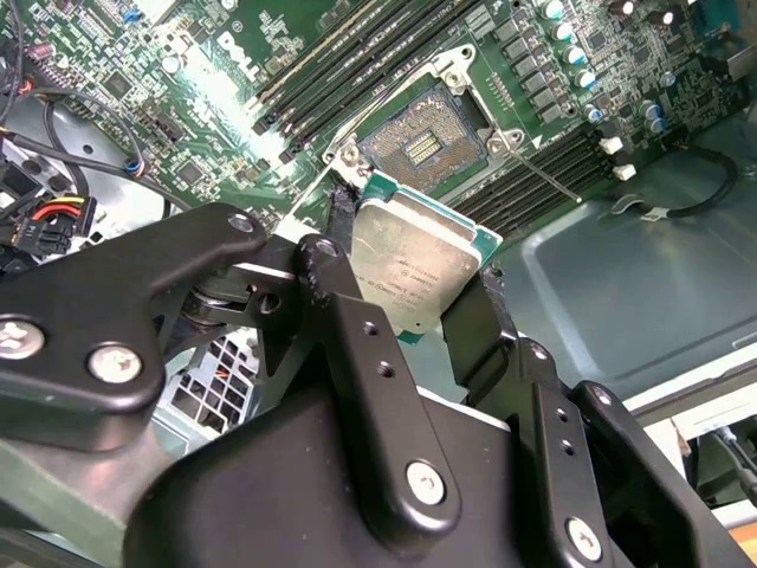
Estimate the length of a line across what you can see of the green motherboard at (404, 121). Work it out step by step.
Real span ≈ 34.0 cm
Opposite edges: (127, 121), (717, 121)
Span in the image = 717 − 127 = 590 px
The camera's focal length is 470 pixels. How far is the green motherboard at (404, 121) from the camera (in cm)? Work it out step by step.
Depth = focal length × real span / span in the image = 470 × 34.0 / 590 = 27.1 cm
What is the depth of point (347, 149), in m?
0.269
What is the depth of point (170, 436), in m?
0.299
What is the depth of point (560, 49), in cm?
24.5
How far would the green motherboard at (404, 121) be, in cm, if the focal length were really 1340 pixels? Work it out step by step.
Depth = focal length × real span / span in the image = 1340 × 34.0 / 590 = 77.2 cm
